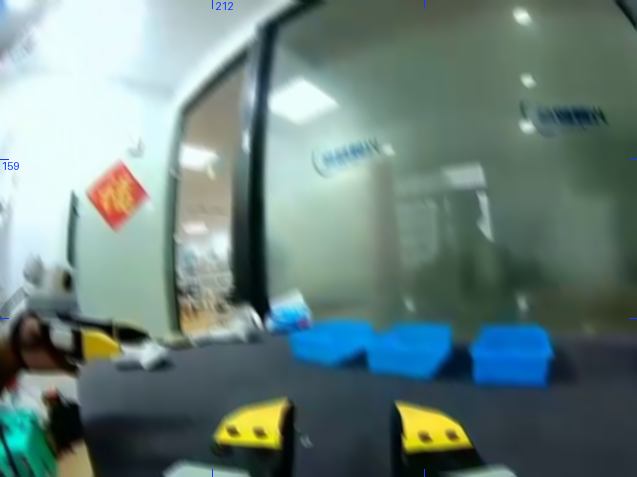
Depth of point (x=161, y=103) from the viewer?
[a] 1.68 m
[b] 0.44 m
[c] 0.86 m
a

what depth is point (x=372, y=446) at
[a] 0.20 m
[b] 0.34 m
a

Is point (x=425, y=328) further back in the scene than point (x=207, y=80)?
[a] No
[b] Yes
a

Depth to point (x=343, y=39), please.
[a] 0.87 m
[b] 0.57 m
a

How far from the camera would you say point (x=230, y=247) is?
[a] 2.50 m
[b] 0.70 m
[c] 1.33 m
c

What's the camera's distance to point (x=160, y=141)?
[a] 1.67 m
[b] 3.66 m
a

